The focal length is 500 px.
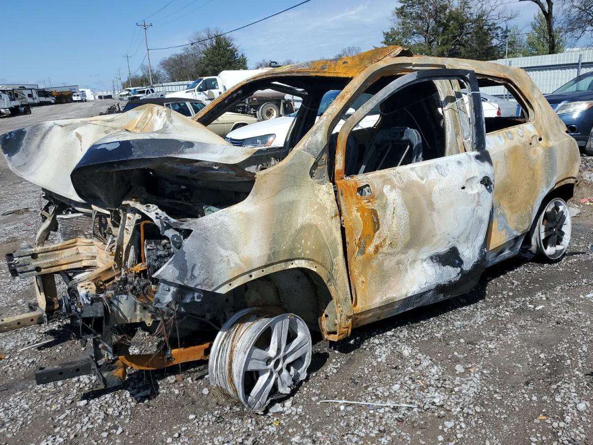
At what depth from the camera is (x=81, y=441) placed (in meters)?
2.84

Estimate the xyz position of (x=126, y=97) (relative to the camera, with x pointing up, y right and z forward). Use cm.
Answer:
(1228, -1664, 4973)

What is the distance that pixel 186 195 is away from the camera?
12.3 ft

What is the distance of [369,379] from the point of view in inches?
127

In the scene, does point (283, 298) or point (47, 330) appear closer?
point (283, 298)

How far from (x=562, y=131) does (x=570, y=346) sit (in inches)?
87.0

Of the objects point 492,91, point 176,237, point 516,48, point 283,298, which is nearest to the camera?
point 176,237

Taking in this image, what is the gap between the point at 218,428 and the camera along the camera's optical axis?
2.86 m

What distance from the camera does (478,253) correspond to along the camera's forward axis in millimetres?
3672

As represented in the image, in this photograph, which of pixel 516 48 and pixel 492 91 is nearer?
pixel 492 91

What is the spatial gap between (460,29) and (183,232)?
3080 centimetres

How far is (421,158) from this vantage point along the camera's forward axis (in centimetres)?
390

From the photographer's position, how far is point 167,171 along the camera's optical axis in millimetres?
3286

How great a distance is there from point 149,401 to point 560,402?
8.20ft

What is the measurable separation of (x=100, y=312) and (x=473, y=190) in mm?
2576

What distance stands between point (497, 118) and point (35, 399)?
473 centimetres

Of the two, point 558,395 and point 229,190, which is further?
point 229,190

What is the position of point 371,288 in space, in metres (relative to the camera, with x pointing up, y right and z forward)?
(-0.42, 0.48, 3.17)

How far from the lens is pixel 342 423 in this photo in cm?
284

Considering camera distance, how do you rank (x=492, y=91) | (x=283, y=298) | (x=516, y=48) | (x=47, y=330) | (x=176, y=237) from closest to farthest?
1. (x=176, y=237)
2. (x=283, y=298)
3. (x=47, y=330)
4. (x=492, y=91)
5. (x=516, y=48)

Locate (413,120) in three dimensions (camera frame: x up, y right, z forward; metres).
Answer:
(0.83, 0.95, 4.05)

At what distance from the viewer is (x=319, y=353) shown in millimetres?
3584

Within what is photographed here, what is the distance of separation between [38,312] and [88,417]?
107 centimetres
